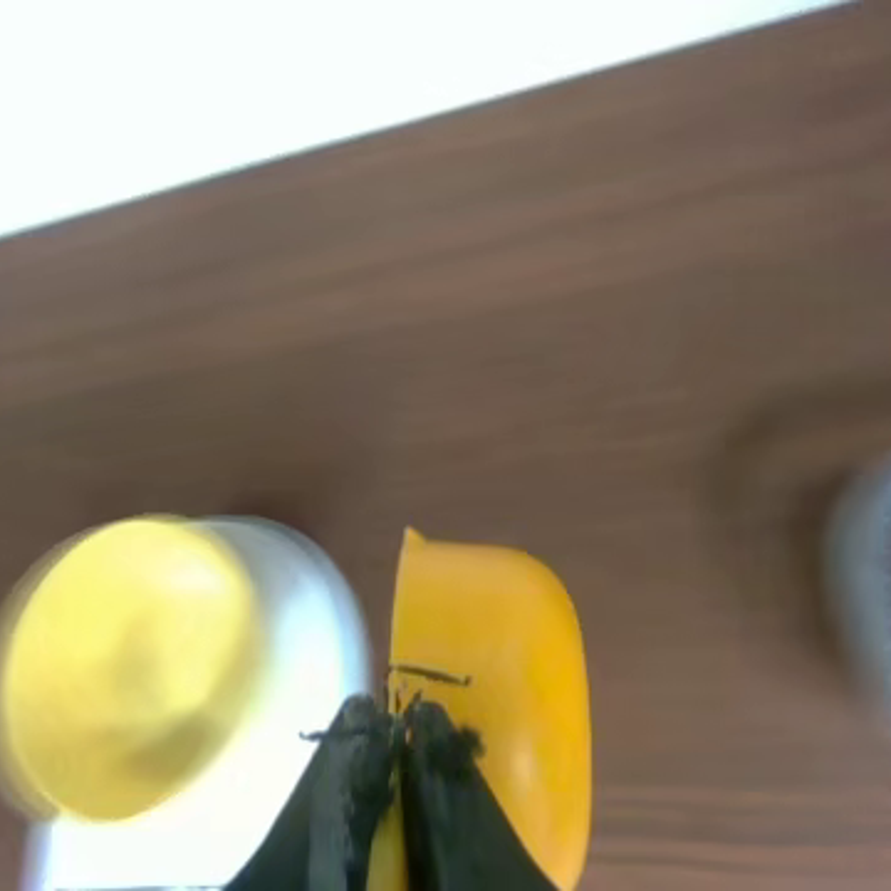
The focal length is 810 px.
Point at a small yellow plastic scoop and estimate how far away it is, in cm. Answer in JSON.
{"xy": [120, 669], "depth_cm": 36.4}
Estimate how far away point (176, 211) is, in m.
0.54
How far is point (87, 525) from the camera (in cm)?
45.6
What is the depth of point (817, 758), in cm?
30.1
